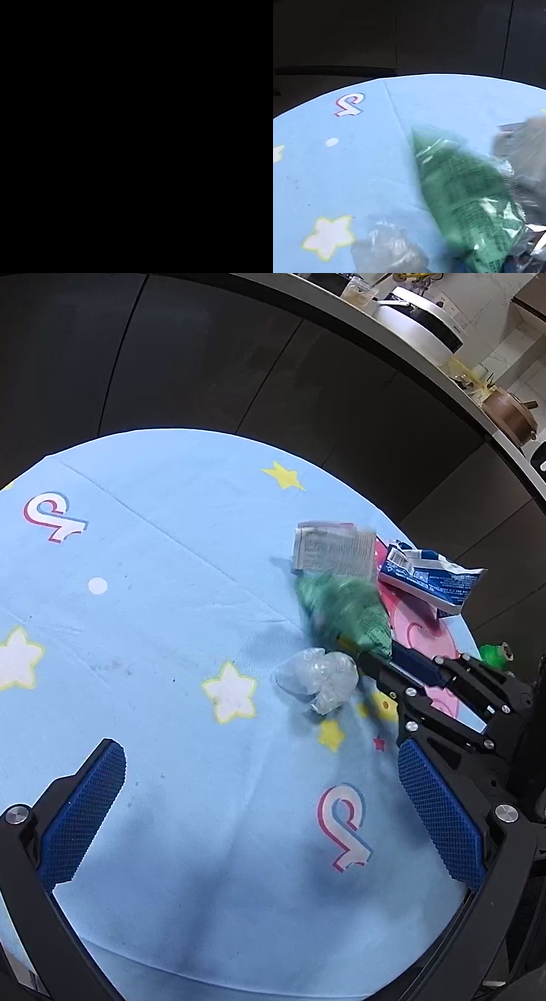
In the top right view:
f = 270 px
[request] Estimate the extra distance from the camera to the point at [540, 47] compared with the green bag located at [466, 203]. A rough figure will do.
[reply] 52 centimeters
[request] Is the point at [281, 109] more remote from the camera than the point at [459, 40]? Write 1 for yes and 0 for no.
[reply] 1
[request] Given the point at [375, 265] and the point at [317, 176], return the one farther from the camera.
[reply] the point at [317, 176]
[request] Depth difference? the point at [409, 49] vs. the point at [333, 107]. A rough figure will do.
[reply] 50 centimeters
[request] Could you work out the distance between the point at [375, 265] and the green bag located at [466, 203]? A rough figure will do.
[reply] 5 centimeters
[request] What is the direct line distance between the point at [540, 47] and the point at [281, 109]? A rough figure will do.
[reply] 121 centimeters
